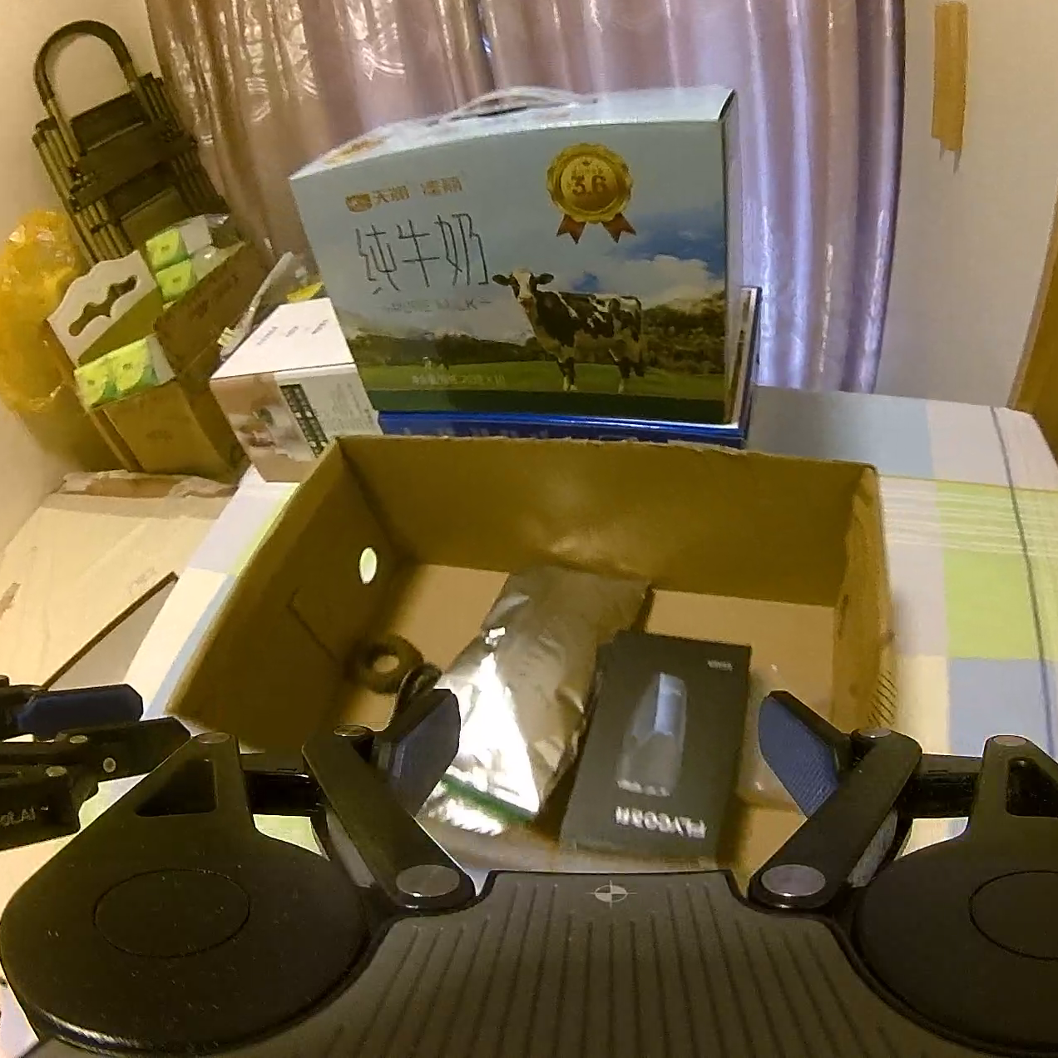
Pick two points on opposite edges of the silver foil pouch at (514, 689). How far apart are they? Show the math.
Real size ≈ 8.0 cm
Endpoints: (452, 662), (585, 720)
Apparent size = √((585 - 452)² + (720 - 662)²) = 145 px
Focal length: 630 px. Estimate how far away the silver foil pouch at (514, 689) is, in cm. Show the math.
Depth = focal length · real size / apparent size = 630 · 8.0 / 145 = 34.8 cm
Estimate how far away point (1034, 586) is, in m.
0.39
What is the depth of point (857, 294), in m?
1.25
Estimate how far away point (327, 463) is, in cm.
37.3
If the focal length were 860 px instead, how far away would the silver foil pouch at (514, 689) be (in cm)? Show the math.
Depth = focal length · real size / apparent size = 860 · 8.0 / 145 = 47.4 cm
